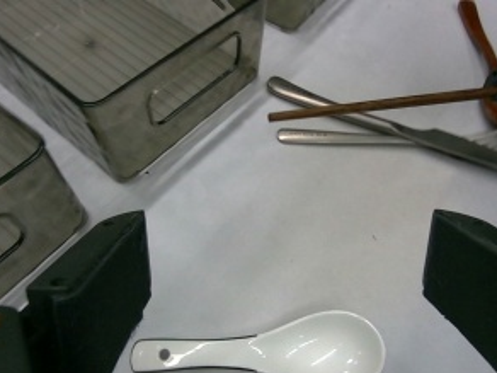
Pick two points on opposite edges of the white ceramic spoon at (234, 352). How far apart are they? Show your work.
True size ≈ 13.6 cm
Edge pixels: (131, 352), (385, 352)
Apparent size = 385 - 131 = 254 px
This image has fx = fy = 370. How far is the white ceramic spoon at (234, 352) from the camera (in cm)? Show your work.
Distance from the camera = focal length * true size / apparent size = 370 * 13.6 / 254 = 19.8 cm
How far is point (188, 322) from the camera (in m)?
0.214
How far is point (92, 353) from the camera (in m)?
0.069
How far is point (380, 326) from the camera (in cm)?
22.2
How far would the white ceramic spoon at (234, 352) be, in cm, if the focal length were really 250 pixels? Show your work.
Distance from the camera = focal length * true size / apparent size = 250 * 13.6 / 254 = 13.4 cm
